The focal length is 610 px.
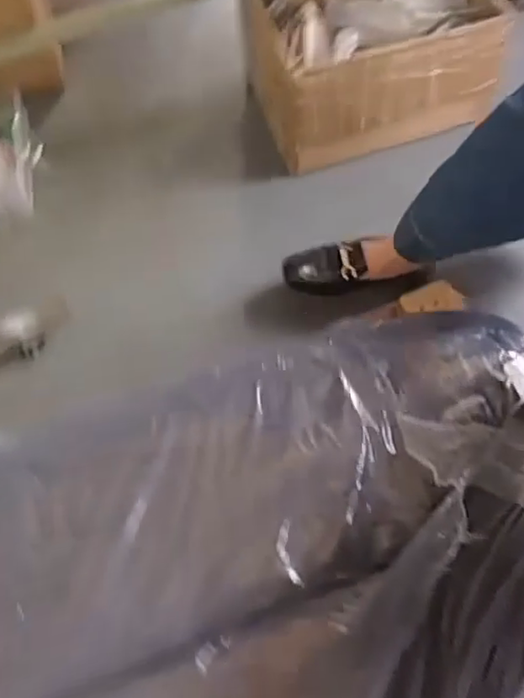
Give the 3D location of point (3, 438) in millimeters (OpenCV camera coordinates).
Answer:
(-313, 107, 768)

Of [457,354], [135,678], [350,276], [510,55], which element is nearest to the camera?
[135,678]

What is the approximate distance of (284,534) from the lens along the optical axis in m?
0.68

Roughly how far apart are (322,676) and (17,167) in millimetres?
949

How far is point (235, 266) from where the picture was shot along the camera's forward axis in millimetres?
1246

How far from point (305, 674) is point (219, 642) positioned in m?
0.09

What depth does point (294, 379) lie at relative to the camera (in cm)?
76.6

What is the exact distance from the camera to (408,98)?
1.04 meters

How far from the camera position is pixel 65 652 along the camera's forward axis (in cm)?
65.6

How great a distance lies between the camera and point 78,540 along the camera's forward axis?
714 millimetres

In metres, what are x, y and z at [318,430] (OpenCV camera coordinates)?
(0.066, 0.094, 0.721)

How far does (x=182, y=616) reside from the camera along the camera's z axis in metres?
0.67

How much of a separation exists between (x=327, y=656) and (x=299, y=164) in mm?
803

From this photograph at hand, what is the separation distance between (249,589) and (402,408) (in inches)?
10.23

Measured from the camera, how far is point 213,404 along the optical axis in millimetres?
757

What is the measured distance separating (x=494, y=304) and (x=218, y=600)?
664 mm

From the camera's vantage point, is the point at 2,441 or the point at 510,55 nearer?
the point at 2,441

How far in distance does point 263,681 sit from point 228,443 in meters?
0.24

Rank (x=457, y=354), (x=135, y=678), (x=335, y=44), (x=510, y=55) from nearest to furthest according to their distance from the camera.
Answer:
1. (x=135, y=678)
2. (x=457, y=354)
3. (x=335, y=44)
4. (x=510, y=55)

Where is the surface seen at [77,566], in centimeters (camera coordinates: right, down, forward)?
(-20.2, 23.8, 70.3)

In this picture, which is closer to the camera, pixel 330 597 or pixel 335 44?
pixel 330 597

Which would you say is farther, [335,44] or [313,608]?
[335,44]

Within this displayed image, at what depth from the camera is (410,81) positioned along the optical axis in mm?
1007
